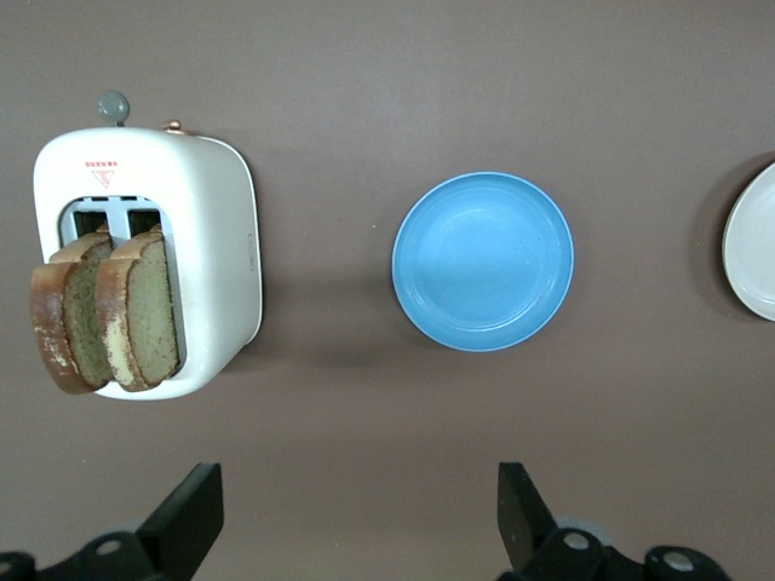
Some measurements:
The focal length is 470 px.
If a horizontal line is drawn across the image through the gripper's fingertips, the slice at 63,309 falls above it.
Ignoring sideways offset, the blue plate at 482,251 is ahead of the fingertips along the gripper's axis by 37cm.
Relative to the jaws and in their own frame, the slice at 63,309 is 20cm to the left, 4cm up and 14cm forward.
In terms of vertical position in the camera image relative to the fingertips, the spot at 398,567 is further down.
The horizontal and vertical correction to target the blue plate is 11cm to the right and 8cm up.
